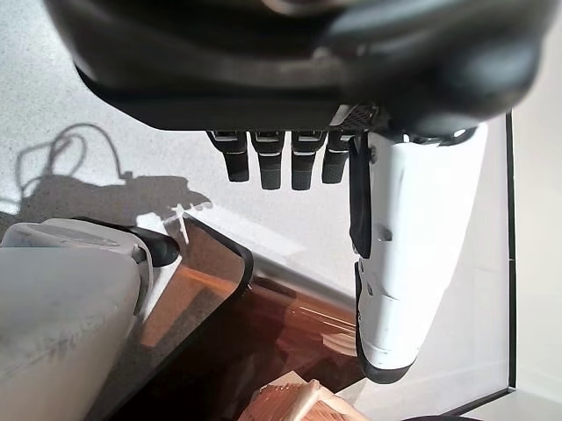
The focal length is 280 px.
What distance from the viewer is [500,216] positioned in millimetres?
1510

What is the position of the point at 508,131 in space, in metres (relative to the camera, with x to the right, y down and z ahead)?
(1.270, -0.428, 1.627)

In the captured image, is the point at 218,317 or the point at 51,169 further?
the point at 51,169

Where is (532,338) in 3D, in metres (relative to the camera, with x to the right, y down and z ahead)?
(1.171, 0.639, 1.346)

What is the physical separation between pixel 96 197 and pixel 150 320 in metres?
0.24

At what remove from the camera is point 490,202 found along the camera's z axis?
1469 mm

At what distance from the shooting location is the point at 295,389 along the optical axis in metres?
0.22

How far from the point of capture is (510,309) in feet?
4.80

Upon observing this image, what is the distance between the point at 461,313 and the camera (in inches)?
47.84

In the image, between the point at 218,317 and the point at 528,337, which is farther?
the point at 528,337

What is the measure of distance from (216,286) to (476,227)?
1.30 metres

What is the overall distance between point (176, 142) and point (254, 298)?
0.42m

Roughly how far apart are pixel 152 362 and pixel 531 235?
68.54 inches

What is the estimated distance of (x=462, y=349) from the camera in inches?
47.03

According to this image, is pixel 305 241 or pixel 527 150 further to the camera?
pixel 527 150

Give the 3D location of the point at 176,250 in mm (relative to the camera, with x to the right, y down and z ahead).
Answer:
(-215, 86, 541)

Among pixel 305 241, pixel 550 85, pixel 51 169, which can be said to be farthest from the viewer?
pixel 550 85

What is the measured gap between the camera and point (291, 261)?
714 millimetres

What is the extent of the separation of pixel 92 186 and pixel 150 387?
334 millimetres

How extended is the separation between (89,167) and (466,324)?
4.806 ft

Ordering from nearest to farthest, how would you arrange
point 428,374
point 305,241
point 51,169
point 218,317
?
point 218,317 < point 51,169 < point 305,241 < point 428,374

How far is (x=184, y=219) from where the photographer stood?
565 mm

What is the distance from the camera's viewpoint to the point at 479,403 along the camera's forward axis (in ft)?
4.01
